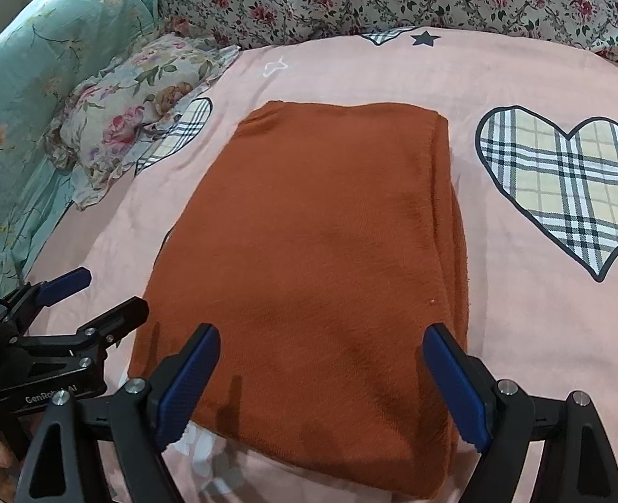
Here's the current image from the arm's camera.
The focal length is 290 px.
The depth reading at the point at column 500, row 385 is 68 mm.
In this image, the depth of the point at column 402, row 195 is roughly 171 mm.
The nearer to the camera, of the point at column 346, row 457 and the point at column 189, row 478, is the point at column 346, row 457.
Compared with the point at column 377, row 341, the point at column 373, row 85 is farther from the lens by 158 mm.
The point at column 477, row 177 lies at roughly 208 mm from the camera.
